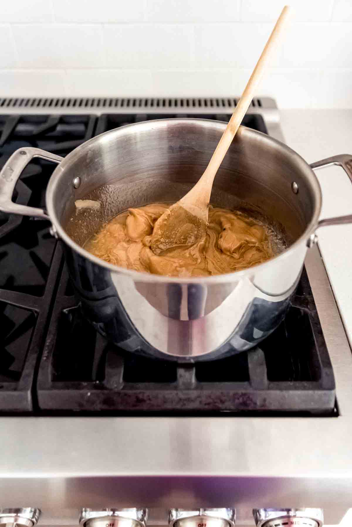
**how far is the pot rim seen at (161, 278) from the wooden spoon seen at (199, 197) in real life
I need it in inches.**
8.6 inches.

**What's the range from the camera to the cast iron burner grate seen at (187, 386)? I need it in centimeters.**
64.3 centimeters.

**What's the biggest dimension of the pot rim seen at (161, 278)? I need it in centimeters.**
23.7 centimeters.

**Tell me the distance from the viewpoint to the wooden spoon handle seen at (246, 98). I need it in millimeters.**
735 millimeters.

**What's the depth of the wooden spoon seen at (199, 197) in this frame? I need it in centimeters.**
77.7 centimeters.

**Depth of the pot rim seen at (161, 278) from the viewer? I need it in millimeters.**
579 millimeters.

